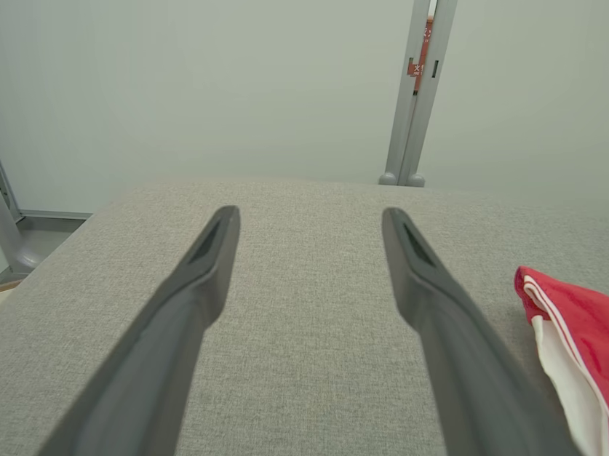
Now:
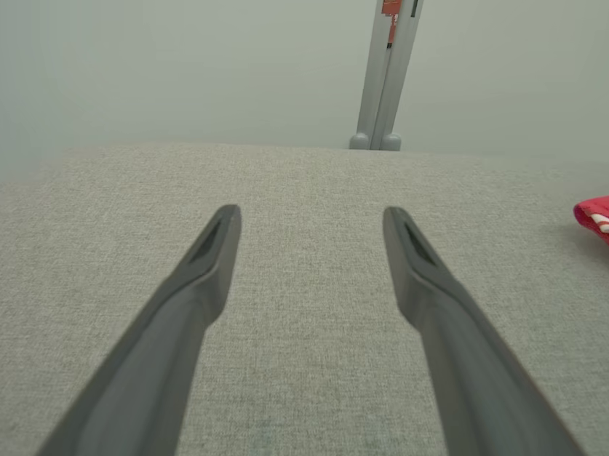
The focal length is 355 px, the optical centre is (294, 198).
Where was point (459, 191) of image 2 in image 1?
[465, 217]
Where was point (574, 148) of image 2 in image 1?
[587, 190]
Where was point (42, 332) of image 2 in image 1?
hidden
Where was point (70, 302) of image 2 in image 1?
hidden
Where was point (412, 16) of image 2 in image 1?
[433, 77]
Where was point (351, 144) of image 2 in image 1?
[380, 181]
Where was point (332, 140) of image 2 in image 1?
[364, 179]
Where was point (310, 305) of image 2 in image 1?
[353, 285]
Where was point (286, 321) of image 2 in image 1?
[337, 294]
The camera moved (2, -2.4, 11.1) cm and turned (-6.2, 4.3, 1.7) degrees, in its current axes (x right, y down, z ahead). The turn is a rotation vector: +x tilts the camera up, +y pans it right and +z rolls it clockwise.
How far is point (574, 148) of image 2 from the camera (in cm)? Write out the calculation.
In image 1: (587, 190)
Lens distortion: too large to triangulate
Estimated depth ~ 78.0 cm
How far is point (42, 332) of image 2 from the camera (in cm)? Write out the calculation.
In image 1: hidden, so can't triangulate
Estimated depth ~ 19.7 cm
